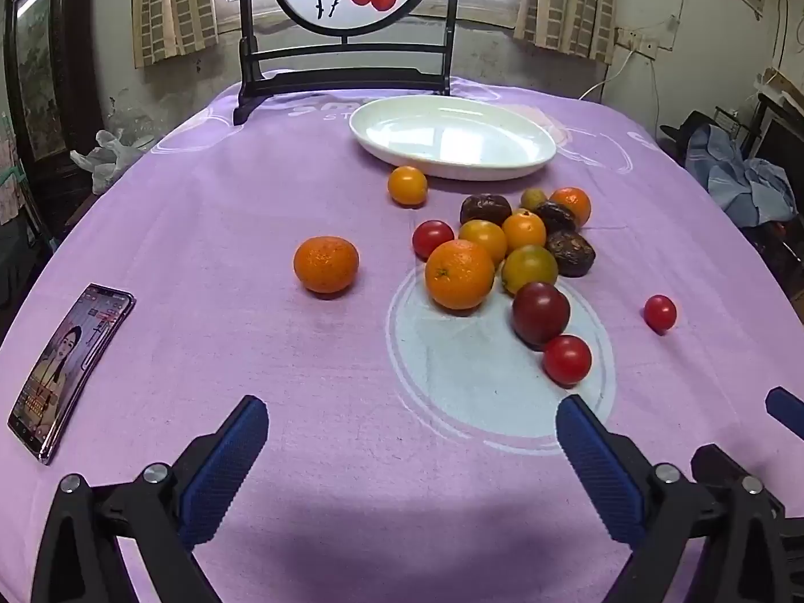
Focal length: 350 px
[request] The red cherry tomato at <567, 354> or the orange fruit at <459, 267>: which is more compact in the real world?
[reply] the red cherry tomato
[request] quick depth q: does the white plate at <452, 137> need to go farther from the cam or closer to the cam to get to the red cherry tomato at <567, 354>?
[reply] closer
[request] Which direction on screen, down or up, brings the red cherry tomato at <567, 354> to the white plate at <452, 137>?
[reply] up
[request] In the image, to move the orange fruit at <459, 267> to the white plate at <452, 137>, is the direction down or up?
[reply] up
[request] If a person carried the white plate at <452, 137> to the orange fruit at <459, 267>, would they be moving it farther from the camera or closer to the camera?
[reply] closer
